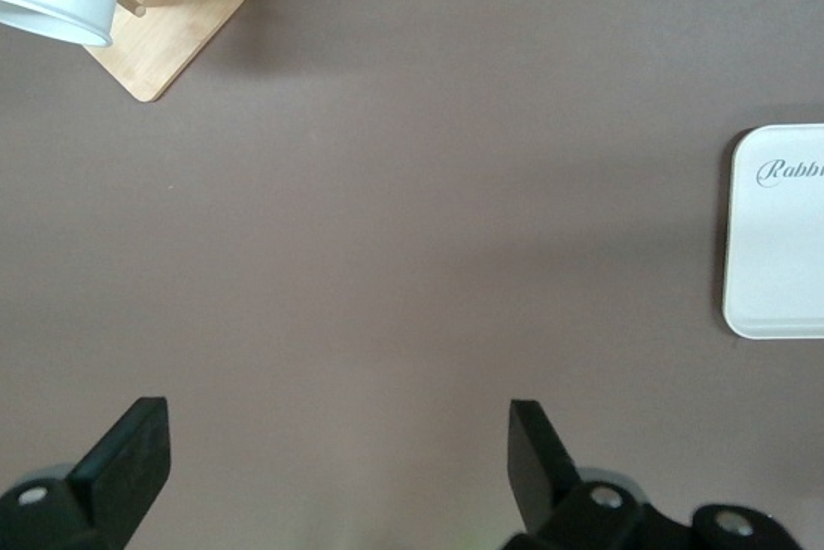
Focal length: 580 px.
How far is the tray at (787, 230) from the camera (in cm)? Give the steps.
Real size ≈ 22.4 cm
Edge pixels: (783, 124), (783, 339)
Size in pixels = 339 - 124 = 215 px
Distance from the camera = focal length * real size / size in pixels = 580 * 22.4 / 215 = 60.4 cm
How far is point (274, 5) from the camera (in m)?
0.58
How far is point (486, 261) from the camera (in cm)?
61.4
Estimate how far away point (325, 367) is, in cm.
64.6
